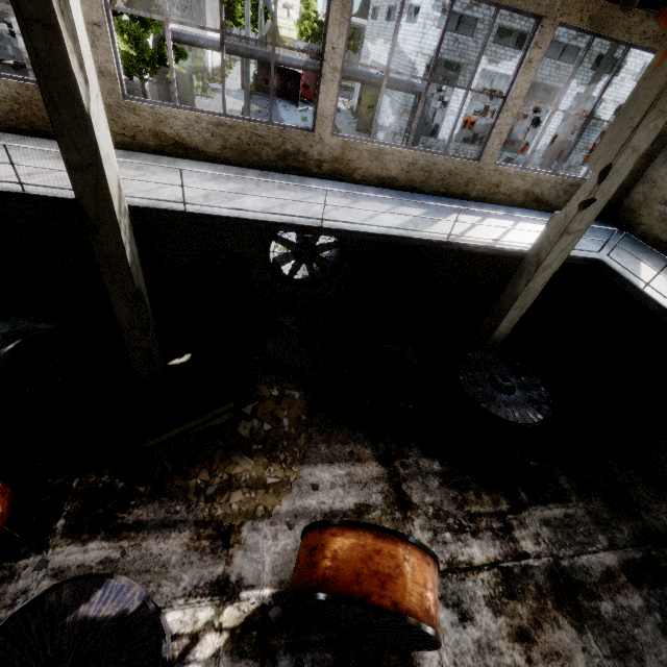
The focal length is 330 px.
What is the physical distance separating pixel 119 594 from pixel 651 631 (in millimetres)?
8781

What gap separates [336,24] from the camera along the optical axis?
19.9ft

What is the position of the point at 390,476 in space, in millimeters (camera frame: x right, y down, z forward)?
(1212, 3058, 7117)

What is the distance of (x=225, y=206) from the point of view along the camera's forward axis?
5.64 meters

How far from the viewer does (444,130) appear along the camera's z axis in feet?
93.0

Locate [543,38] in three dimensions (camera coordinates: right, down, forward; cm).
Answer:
(417, -587, 662)

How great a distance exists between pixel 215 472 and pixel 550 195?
10.7 metres

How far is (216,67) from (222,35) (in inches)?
2043

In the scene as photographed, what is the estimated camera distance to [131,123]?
6.68 m

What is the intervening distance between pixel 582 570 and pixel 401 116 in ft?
99.9

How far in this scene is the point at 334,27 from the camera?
6102mm

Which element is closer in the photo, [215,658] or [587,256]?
[215,658]

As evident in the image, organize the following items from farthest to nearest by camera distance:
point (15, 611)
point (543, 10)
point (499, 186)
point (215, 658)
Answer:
1. point (499, 186)
2. point (543, 10)
3. point (215, 658)
4. point (15, 611)

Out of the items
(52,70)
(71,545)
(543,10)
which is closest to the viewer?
(52,70)

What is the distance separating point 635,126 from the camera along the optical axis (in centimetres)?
505

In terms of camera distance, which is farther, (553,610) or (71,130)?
(553,610)

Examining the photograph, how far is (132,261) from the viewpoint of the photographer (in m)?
5.62

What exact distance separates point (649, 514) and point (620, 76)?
3591cm

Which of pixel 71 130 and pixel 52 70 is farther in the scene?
pixel 71 130

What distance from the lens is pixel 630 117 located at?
5129 millimetres

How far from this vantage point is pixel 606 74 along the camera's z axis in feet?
88.8

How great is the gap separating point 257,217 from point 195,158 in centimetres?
280

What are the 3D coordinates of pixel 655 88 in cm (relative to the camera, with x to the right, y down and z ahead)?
(464, -354, 482)
